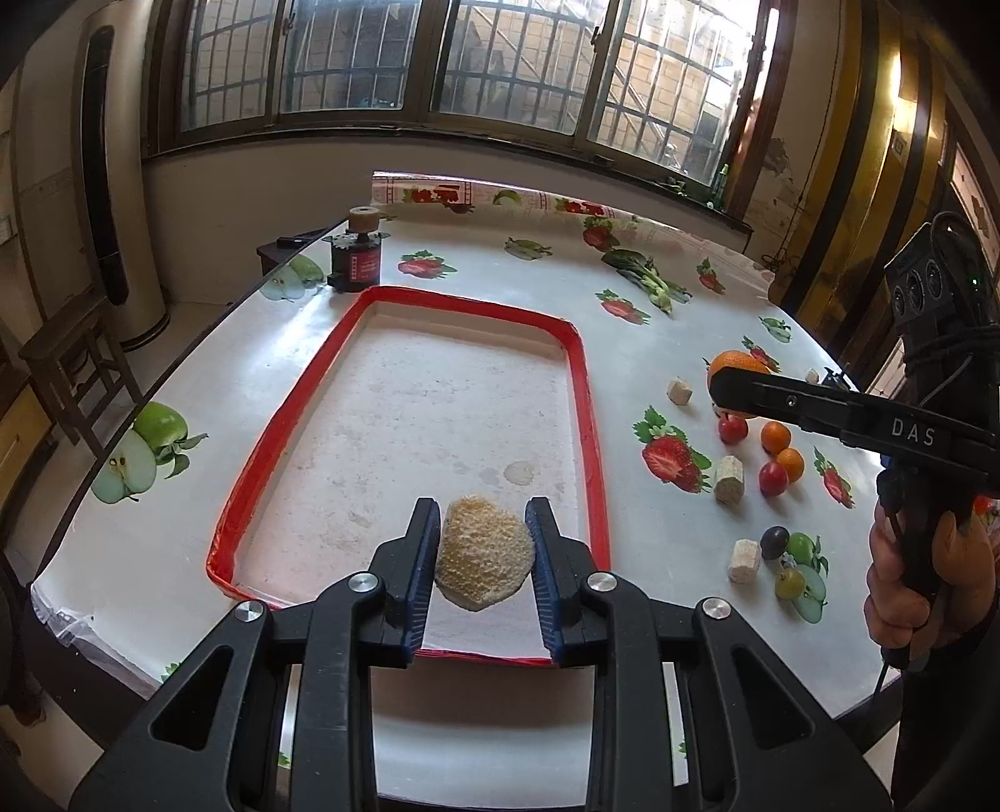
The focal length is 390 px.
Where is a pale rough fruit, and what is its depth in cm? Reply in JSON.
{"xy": [487, 548], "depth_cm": 9.6}
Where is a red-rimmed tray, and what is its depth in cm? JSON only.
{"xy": [289, 531], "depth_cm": 19.5}
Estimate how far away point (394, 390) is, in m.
0.295
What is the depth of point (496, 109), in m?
1.194
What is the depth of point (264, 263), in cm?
108.0
